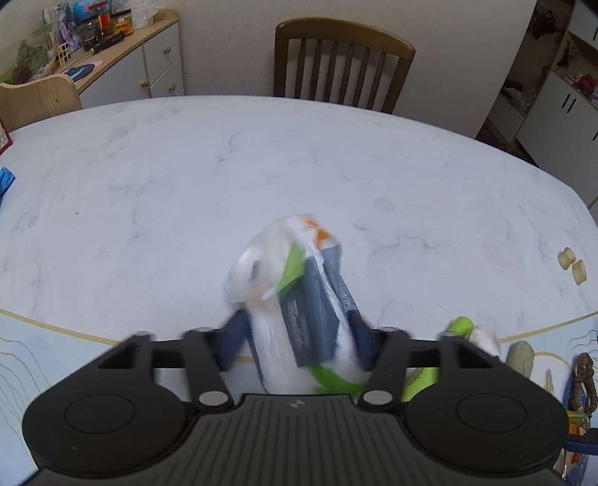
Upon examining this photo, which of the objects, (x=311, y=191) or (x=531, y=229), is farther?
(x=531, y=229)

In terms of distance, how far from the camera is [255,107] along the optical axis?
1.021 ft

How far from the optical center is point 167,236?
199mm

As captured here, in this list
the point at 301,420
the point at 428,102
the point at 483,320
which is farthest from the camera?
the point at 428,102

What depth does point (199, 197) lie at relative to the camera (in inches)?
8.77

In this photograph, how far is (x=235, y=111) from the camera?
302 mm

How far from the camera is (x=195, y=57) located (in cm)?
76.6

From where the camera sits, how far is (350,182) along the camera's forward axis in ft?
0.826

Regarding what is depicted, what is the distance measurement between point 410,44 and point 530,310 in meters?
0.972

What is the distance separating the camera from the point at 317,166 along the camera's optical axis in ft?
0.853

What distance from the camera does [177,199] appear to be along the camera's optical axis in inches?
8.65

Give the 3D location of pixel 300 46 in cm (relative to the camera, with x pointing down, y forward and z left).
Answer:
(-63.8, 72.1, -1.2)

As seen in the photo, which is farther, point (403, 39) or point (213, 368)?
point (403, 39)

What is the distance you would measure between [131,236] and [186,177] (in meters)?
0.074

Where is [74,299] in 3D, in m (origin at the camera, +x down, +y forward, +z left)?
(0.038, 0.159, 0.167)

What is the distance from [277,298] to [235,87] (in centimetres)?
100.5

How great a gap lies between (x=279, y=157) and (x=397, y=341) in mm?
216

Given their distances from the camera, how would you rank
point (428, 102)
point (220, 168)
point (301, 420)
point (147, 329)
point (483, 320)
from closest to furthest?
point (301, 420), point (147, 329), point (483, 320), point (220, 168), point (428, 102)

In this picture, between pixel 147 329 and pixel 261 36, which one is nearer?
pixel 147 329

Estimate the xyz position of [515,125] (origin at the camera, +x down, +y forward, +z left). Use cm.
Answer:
(-113.1, 179.1, -201.3)

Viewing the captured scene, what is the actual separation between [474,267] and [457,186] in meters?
0.108

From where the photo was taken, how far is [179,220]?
0.208m
